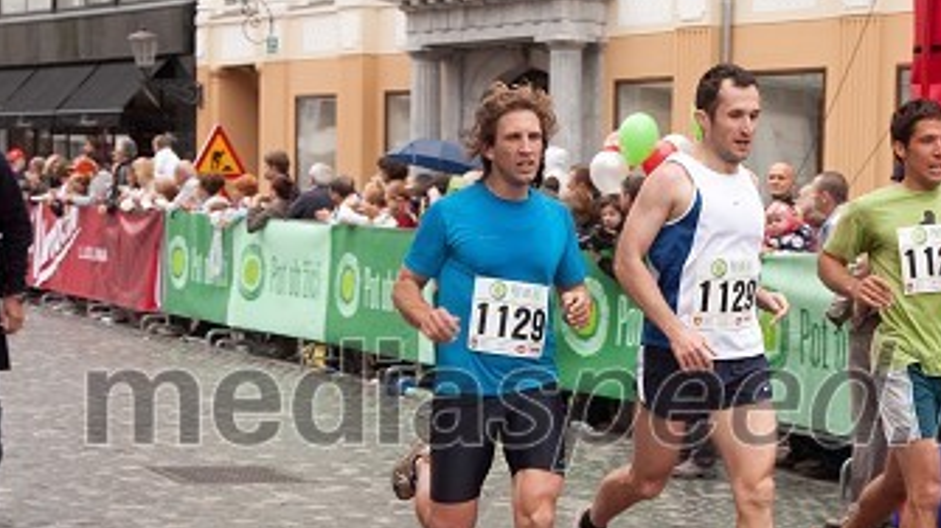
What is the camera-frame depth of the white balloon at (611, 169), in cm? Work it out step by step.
Opposite edges: (607, 149), (607, 195)
Real span across the line of sight ≈ 32.4 cm
Span in the image = 195 − 149 = 46 px
Focal length ≈ 2020 px
Distance = focal length × real span ÷ span in the image = 2020 × 32.4 ÷ 46 = 1422.8 cm
